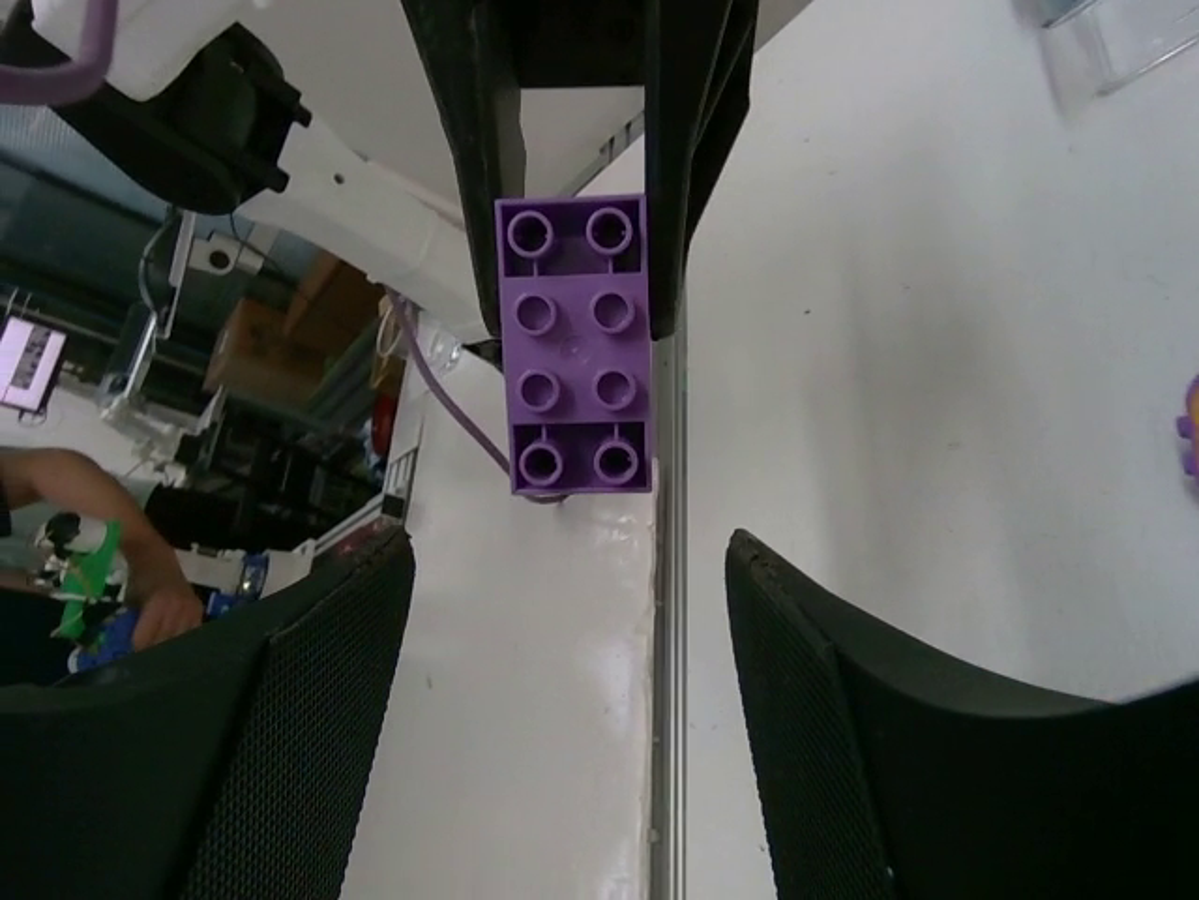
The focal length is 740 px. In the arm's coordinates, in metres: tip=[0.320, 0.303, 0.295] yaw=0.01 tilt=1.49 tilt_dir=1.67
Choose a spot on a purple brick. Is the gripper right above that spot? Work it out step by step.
Purple brick: at (576, 342)
Spot straight below the gripper: (1094, 734)
Offset right in the picture ≈ 0.010 m, ignoring height (the point only appears left of the landing spot because of the viewpoint)
Offset up in the picture ≈ 0.041 m
Picture right, in the arm's axes = (cos(yaw), sin(yaw)) = (cos(0.01), sin(0.01)) = (1.000, 0.010)
Picture up, in the arm's axes = (-sin(yaw), cos(yaw)) = (-0.010, 1.000)
Move = offset right × picture right + offset up × picture up = 0.010 × (1.000, 0.010) + 0.041 × (-0.010, 1.000) = (0.010, 0.041) m
New position = tip + move = (0.320, 0.303) + (0.010, 0.041) = (0.330, 0.344) m
Length of the move = √(0.010² + 0.041²) = 0.042 m
Lined up (within 0.02 m)? 0.042 ≥ 0.02, so no
